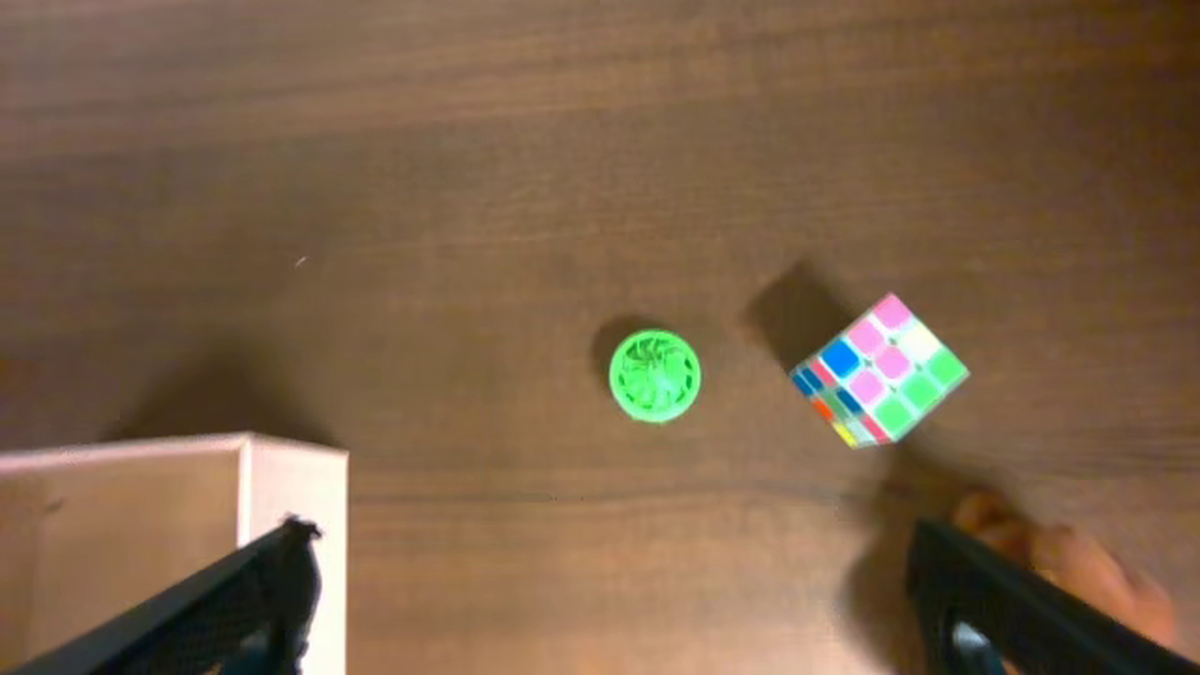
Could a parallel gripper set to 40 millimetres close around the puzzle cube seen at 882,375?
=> No.
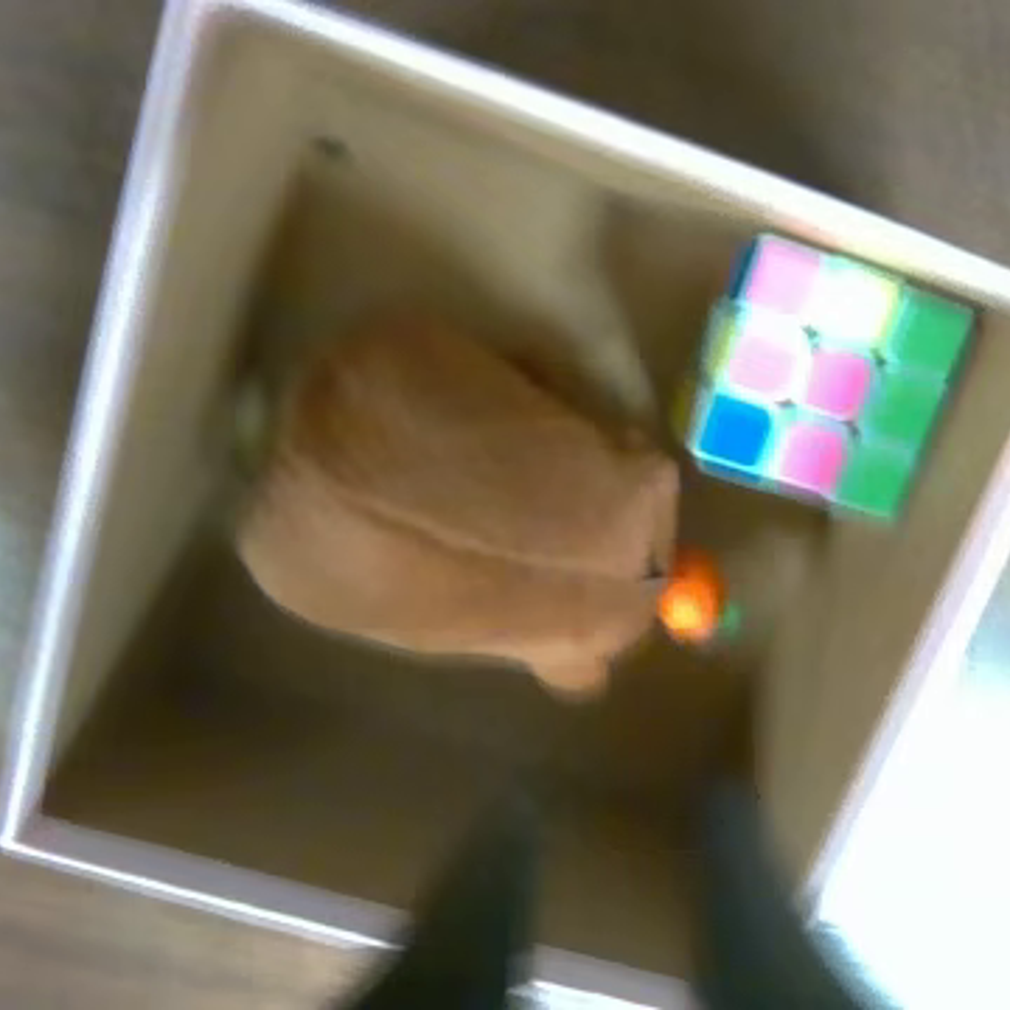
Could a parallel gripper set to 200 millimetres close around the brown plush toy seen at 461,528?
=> Yes.
